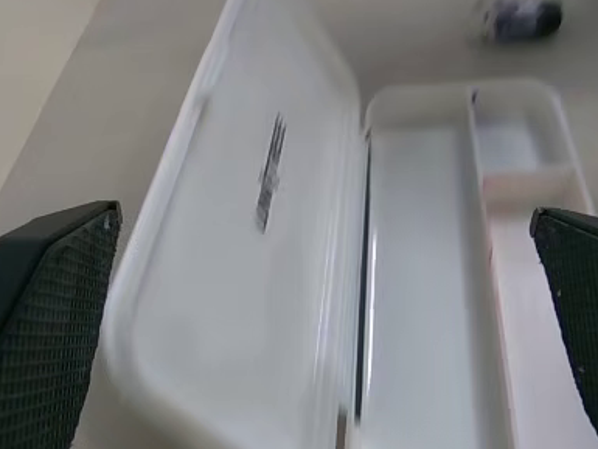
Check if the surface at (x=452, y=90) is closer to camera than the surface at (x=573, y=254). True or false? False
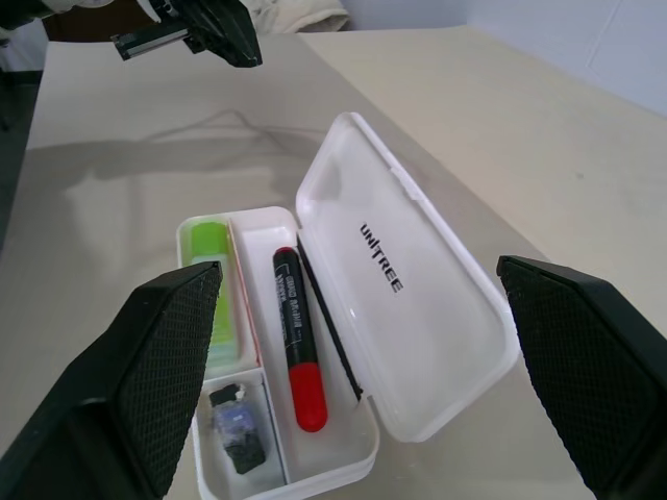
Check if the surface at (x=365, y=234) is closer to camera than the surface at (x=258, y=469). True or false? False
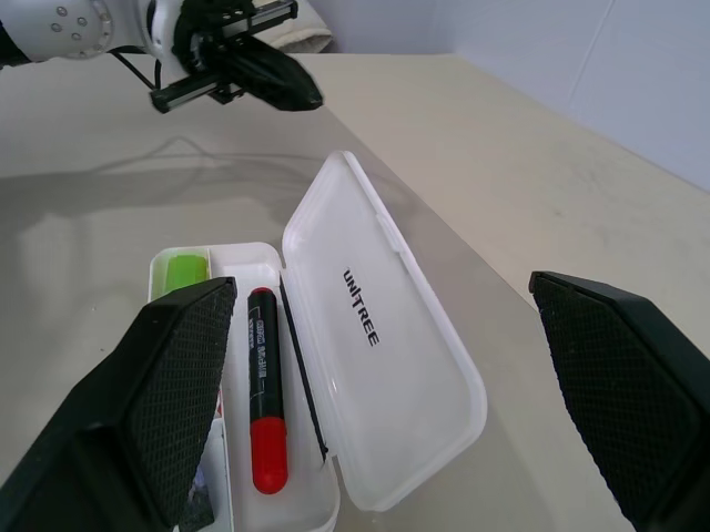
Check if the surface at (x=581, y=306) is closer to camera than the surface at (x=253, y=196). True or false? True
